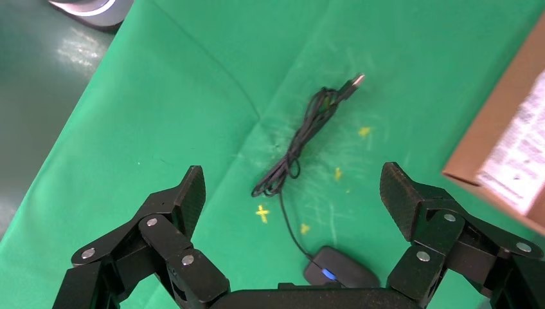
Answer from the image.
- what is distance of pixel (x=142, y=27) to the camera
A. 25.7 cm
B. 12.0 cm
- A
- Camera-to-pixel (x=358, y=197) range?
A. 51.7 cm
B. 34.0 cm
C. 22.4 cm
- B
- Between pixel (x=33, y=190) and pixel (x=319, y=266), which is nearer the lens?
A. pixel (x=319, y=266)
B. pixel (x=33, y=190)
- B
- what is distance of pixel (x=458, y=55) to the camera
A. 13.4 cm
B. 8.7 cm
C. 20.8 cm
D. 32.3 cm
- D
- How far does the camera sit from pixel (x=363, y=146)?
A. 91.1 cm
B. 32.6 cm
C. 54.5 cm
D. 19.5 cm
- B
- What's the range from the camera to pixel (x=403, y=157)?
A. 70.7 cm
B. 147.4 cm
C. 33.9 cm
- C
- Tell me the distance between pixel (x=142, y=27) and pixel (x=403, y=157).
A. 31.4 cm
B. 50.7 cm
- A
- From pixel (x=319, y=266), how far is pixel (x=358, y=197)?
A. 6.1 cm
B. 9.7 cm
- B
